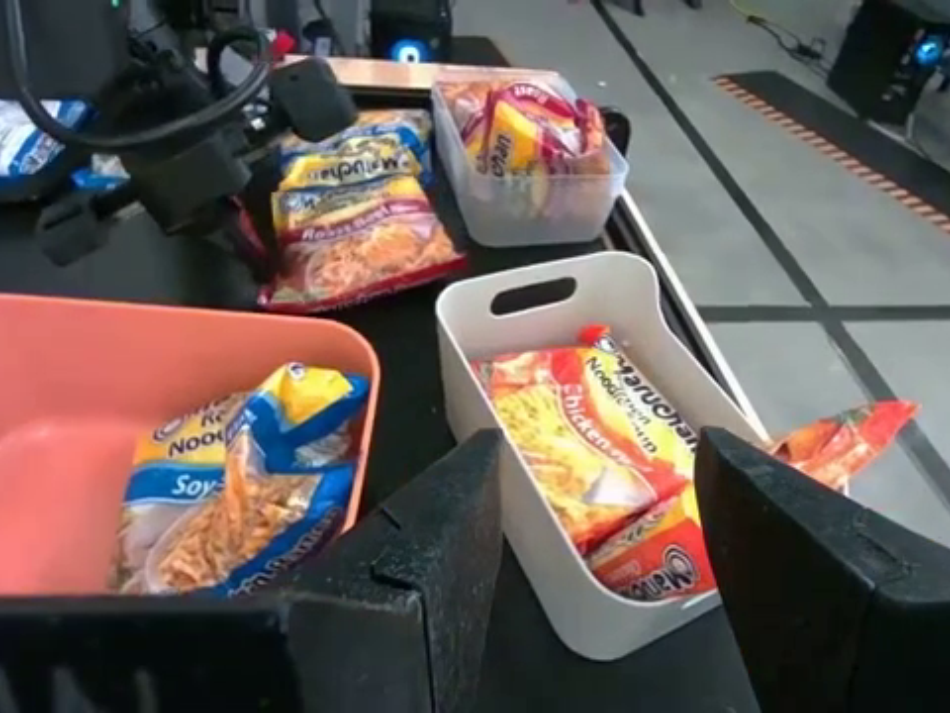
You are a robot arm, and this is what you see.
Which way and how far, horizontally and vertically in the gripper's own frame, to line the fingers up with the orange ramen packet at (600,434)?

1.4 cm right, 10.5 cm down

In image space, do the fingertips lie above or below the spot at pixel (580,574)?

above

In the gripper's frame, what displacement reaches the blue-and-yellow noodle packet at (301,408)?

12.0 cm left, 6.5 cm down, 15.7 cm forward

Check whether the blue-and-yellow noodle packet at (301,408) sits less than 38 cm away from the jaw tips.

yes

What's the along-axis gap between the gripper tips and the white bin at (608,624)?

10.4 cm

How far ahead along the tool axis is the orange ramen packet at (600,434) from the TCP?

21.1 cm

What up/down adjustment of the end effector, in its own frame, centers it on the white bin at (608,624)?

13.3 cm down

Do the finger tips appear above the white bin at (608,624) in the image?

yes

